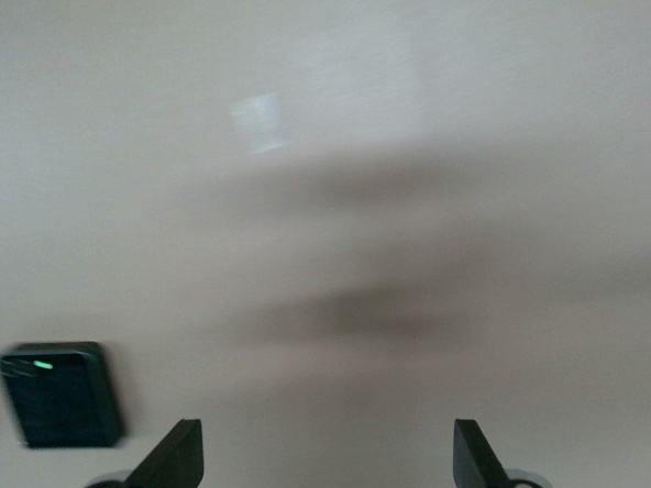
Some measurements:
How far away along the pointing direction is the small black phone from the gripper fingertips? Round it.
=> About 0.14 m.
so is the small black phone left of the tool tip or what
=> Yes.
